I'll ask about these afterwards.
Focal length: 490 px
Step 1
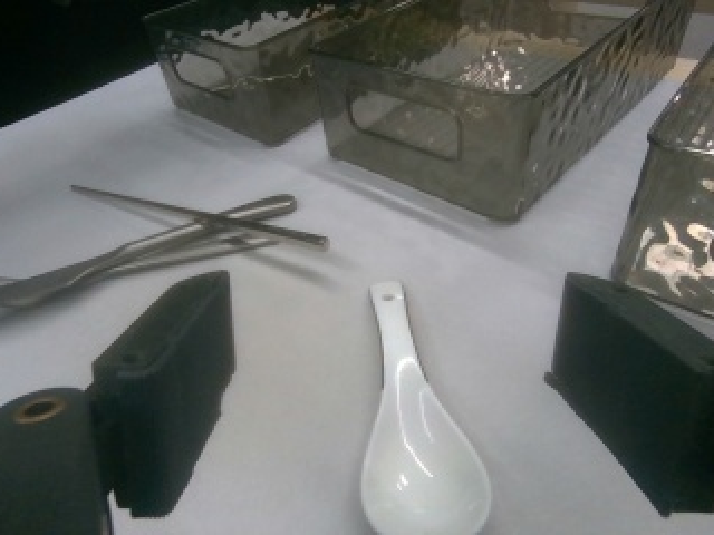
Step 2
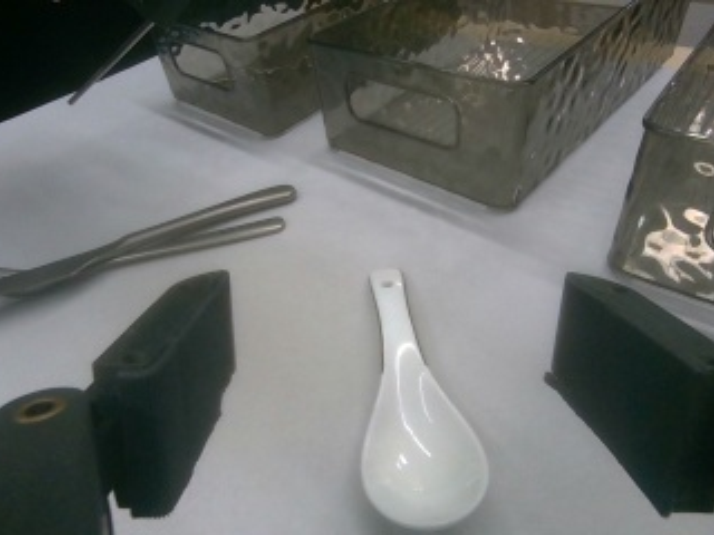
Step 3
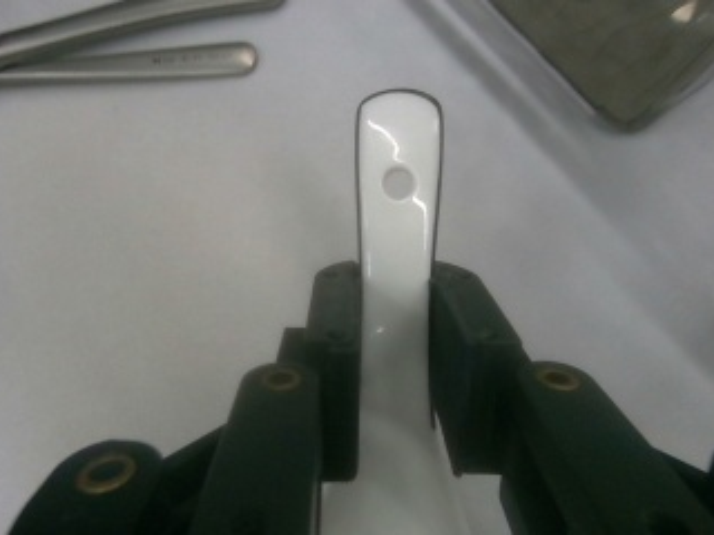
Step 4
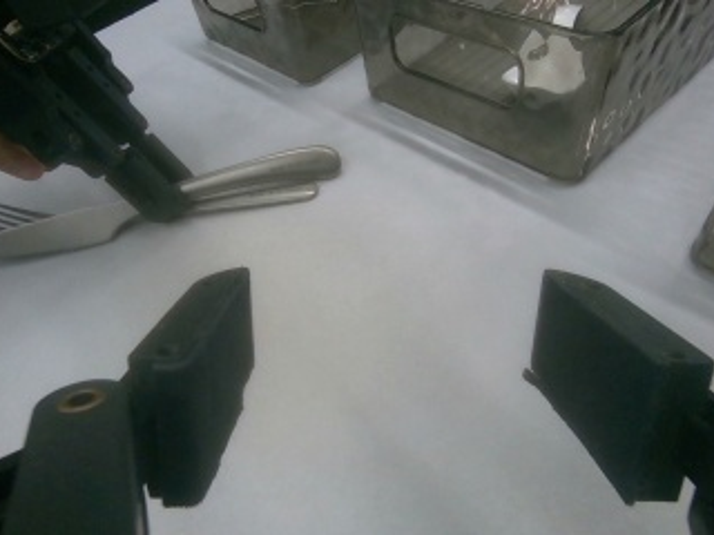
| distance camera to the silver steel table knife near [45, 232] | 11 inches. |
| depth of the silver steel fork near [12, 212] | 12 inches. |
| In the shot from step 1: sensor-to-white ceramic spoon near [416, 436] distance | 7 inches. |
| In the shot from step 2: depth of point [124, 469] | 3 inches. |
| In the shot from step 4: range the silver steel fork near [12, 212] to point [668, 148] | 15 inches. |
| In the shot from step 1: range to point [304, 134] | 15 inches. |
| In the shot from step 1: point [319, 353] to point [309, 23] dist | 10 inches. |
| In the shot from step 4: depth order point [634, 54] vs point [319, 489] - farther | Point [634, 54]. |
